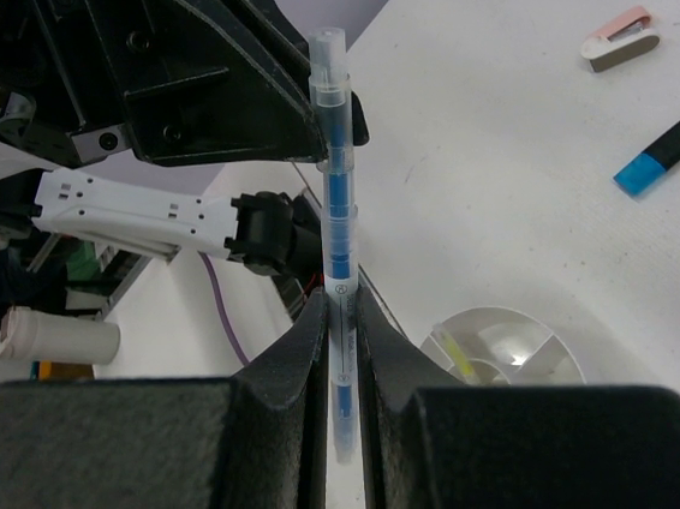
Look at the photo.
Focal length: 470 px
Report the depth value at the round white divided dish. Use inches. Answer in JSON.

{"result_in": 16.8}

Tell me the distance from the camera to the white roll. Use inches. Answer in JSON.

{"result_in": 30.9}

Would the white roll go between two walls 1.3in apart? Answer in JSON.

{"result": false}

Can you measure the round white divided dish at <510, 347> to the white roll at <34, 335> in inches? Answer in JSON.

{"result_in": 30.2}

